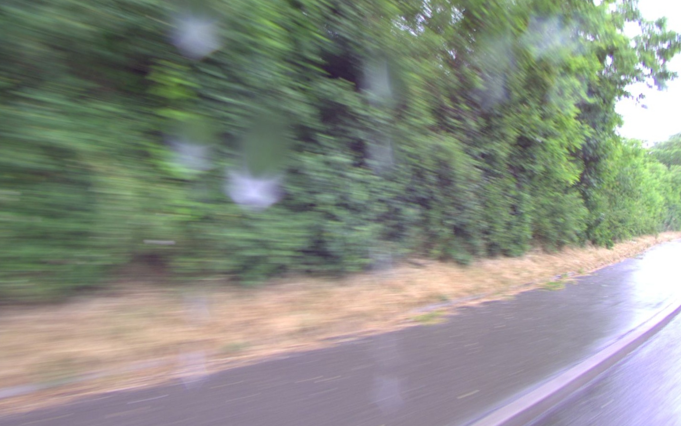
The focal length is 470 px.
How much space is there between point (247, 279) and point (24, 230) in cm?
234

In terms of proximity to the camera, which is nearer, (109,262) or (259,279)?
(109,262)

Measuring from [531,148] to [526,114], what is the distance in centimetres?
78

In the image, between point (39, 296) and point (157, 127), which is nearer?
point (39, 296)

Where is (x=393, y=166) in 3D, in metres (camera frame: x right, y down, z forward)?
(0.83, -0.71, 7.51)

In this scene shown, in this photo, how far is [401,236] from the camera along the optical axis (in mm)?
8181

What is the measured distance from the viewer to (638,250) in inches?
808

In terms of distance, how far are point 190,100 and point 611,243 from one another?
17.8 m

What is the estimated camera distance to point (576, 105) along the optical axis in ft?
48.7

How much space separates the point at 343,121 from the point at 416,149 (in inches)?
62.1

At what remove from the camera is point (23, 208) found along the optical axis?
3.98 m

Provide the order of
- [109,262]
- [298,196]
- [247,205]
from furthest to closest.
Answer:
1. [298,196]
2. [247,205]
3. [109,262]

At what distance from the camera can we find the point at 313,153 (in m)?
7.01

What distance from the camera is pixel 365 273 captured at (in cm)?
725

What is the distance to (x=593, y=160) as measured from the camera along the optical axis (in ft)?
58.4

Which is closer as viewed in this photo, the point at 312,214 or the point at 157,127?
the point at 157,127

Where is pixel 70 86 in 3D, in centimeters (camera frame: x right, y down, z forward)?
(-261, -118, 440)

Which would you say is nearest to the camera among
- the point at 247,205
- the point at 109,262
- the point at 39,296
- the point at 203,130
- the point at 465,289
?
the point at 39,296

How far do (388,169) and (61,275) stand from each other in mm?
4848

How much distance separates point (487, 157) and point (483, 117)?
0.95m

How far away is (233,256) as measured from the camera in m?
5.34

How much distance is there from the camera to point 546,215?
533 inches

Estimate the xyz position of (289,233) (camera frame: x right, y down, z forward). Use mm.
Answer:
(-639, 244, 5812)
